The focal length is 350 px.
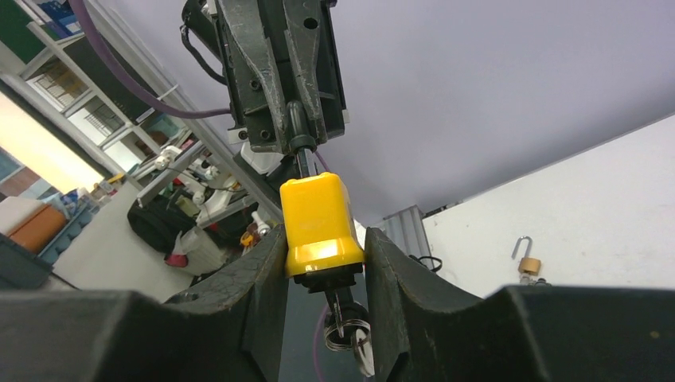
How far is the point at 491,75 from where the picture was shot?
65.5 cm

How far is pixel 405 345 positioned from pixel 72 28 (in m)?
2.747

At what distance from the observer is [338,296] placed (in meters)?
0.125

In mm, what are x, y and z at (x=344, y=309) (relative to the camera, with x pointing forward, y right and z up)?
(125, 3, -43)

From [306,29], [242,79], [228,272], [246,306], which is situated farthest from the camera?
[242,79]

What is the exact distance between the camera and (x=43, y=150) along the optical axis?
2264mm

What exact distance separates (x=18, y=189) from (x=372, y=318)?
9.533 ft

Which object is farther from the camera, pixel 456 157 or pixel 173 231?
pixel 173 231

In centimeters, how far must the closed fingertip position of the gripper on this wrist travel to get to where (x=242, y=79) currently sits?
11.0

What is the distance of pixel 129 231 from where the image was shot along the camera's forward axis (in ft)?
7.656

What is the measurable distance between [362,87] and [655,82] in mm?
562

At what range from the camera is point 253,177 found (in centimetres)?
58.6

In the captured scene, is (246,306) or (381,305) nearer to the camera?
(246,306)

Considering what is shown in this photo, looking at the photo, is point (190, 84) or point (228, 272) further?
point (190, 84)

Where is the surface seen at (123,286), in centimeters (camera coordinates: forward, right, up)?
(215.9, -133.1, -60.9)

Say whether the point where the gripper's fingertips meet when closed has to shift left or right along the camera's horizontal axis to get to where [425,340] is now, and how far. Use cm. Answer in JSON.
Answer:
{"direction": "right", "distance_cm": 1.7}

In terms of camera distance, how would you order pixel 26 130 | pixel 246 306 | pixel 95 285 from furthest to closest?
pixel 26 130 > pixel 95 285 > pixel 246 306

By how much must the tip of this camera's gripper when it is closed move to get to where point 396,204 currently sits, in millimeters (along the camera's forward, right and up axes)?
(705, 155, -18)

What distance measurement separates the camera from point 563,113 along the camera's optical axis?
0.698 meters

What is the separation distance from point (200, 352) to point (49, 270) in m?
2.364

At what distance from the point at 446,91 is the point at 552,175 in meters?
0.279

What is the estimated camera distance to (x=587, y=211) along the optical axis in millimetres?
605

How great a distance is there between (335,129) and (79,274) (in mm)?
2357

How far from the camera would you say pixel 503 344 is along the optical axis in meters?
0.037

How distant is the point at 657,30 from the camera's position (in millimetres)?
602

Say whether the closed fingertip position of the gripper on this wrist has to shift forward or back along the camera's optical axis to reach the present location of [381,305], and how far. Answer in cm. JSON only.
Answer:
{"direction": "back", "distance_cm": 5.2}

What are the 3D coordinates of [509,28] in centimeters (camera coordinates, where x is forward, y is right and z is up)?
(60.4, 30.7, 28.6)
